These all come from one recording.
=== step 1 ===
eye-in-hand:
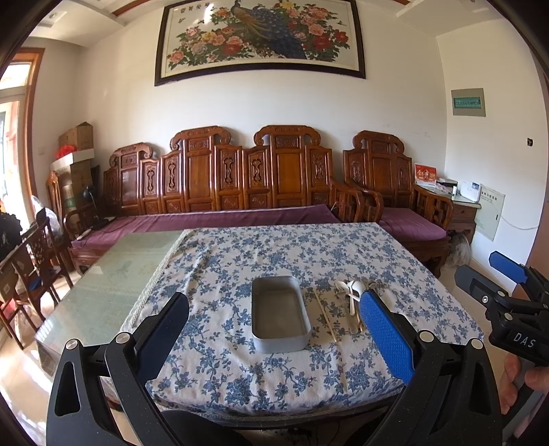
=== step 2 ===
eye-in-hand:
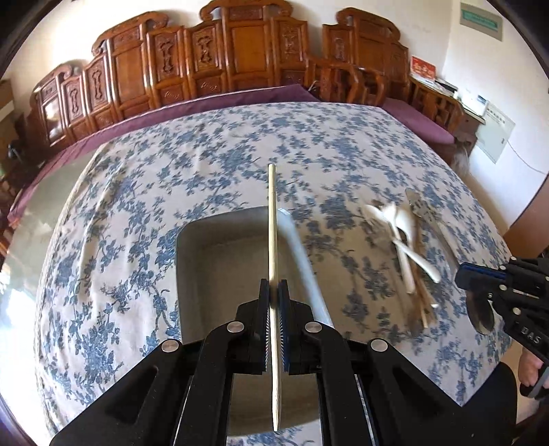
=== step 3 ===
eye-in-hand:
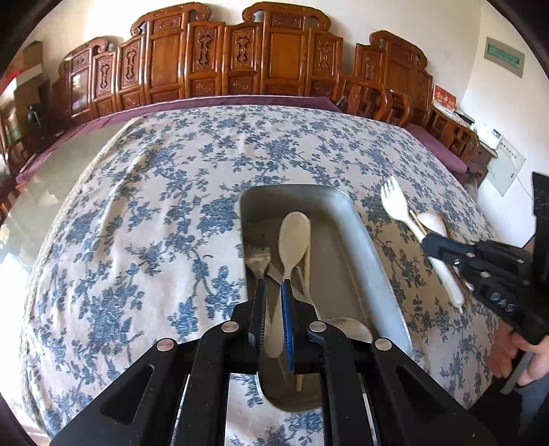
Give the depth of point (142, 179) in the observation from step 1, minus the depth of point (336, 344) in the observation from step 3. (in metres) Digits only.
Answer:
1.48
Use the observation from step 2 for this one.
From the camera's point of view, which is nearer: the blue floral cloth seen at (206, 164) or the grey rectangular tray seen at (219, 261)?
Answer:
grey rectangular tray
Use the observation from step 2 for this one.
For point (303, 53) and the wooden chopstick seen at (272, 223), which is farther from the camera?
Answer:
point (303, 53)
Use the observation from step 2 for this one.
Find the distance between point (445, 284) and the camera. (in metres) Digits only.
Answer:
0.22
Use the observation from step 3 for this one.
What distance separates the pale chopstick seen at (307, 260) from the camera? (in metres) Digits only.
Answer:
0.22
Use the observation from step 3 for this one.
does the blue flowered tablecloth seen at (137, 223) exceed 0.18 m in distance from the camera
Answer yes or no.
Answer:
yes
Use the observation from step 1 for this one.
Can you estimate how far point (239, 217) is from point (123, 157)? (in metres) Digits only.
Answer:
1.29
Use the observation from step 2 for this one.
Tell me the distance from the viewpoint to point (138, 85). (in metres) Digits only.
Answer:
0.80
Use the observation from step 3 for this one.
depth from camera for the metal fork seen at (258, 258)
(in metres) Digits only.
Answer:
0.21
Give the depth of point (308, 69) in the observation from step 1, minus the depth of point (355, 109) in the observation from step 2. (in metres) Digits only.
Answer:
0.76
